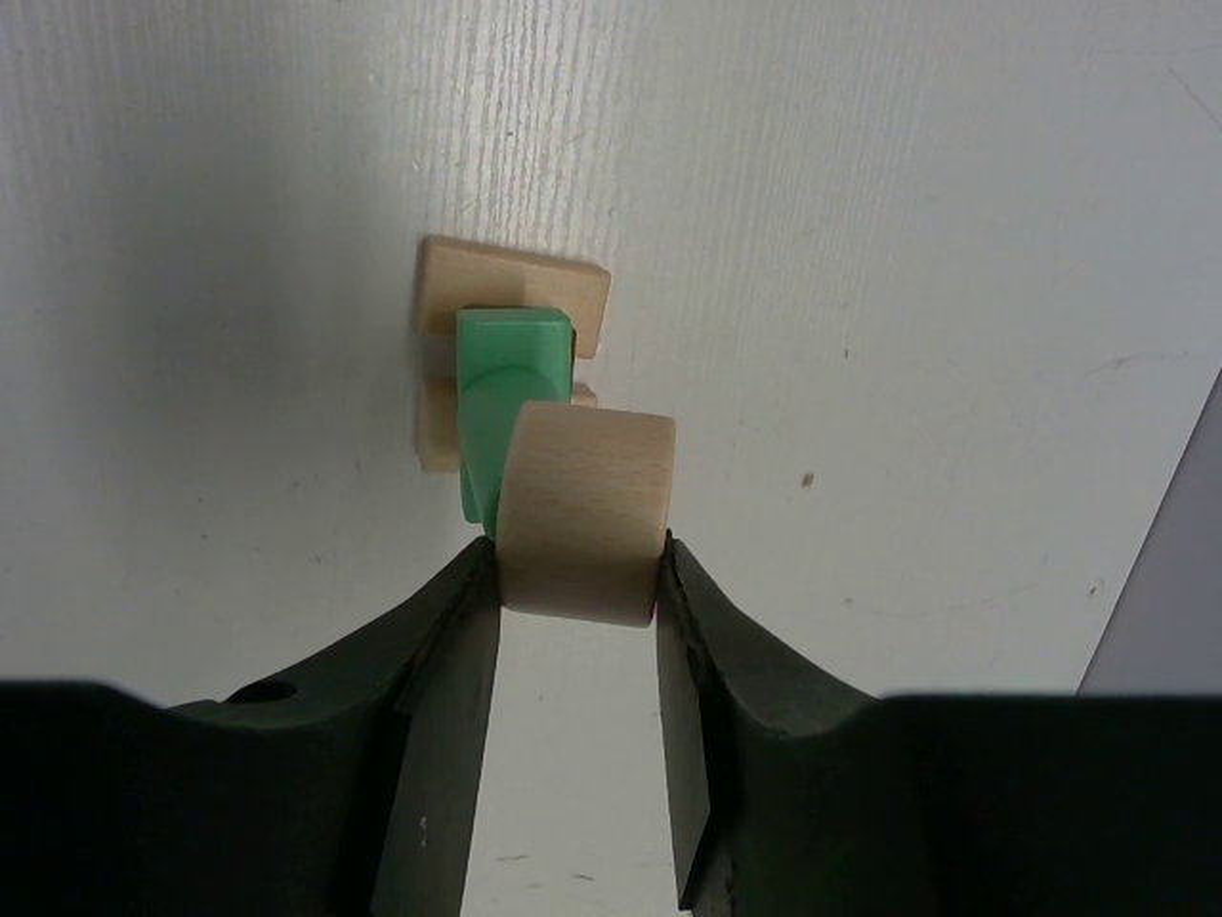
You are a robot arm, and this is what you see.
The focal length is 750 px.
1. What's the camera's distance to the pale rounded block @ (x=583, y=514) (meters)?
Relative to the camera, the pale rounded block @ (x=583, y=514) sits at a depth of 0.134 meters.
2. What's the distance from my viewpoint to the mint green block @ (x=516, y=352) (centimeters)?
The depth of the mint green block @ (x=516, y=352) is 20.2 centimeters.
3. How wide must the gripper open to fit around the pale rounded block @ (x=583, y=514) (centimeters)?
Width-wise, the pale rounded block @ (x=583, y=514) comes in at 3.1 centimeters.
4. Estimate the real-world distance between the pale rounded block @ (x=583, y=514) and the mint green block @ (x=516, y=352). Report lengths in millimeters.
The Euclidean distance from the pale rounded block @ (x=583, y=514) to the mint green block @ (x=516, y=352) measures 81 millimeters.
